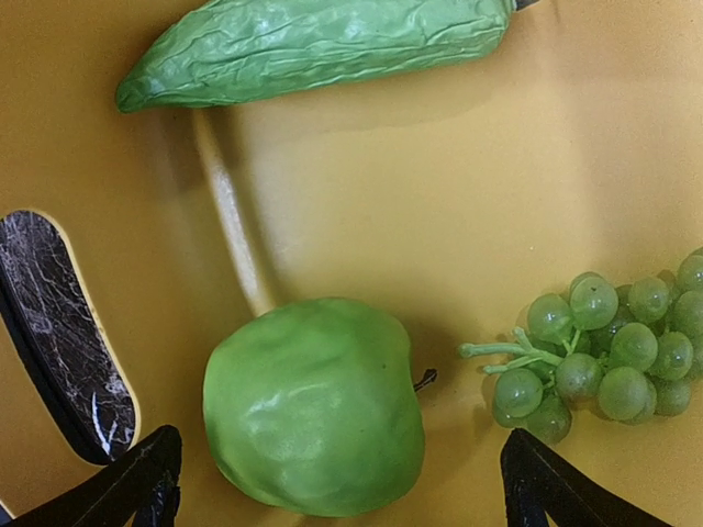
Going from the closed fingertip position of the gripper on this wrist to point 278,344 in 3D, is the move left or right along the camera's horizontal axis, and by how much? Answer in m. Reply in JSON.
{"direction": "left", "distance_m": 0.018}

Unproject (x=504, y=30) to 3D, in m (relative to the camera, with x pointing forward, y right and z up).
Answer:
(0.090, 0.048, 0.069)

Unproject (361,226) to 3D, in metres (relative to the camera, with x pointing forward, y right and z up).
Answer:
(0.143, 0.008, 0.014)

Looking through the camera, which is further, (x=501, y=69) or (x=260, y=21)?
(x=501, y=69)

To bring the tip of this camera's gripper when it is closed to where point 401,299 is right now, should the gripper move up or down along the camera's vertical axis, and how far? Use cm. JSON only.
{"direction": "up", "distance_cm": 3.8}

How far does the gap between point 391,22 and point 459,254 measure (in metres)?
0.088

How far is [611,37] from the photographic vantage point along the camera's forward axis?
109 millimetres

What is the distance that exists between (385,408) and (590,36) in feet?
0.523

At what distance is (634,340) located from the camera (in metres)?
0.102

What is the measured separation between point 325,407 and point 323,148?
0.092m

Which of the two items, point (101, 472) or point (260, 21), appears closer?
point (101, 472)

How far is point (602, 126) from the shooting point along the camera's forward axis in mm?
121

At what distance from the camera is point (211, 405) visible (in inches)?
3.95

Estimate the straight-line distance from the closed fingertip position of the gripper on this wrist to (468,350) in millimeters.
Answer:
65

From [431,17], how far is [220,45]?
0.197ft

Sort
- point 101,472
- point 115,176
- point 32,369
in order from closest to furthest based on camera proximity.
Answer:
point 101,472 → point 115,176 → point 32,369

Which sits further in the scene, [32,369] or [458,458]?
[32,369]

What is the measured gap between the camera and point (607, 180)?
127mm

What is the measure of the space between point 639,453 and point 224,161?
0.204 m

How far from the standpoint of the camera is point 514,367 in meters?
0.129

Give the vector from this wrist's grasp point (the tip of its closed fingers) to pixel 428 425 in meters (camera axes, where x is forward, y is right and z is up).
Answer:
(0.063, 0.039, -0.021)

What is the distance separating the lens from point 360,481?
0.090 metres

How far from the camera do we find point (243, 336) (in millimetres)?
108

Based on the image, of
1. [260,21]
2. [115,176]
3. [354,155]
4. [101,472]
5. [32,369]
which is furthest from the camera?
[32,369]

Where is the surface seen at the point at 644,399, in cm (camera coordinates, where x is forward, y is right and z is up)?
(9.2, 10.2, -4.5)

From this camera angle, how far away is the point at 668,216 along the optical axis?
127 mm

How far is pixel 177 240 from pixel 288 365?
0.240 feet
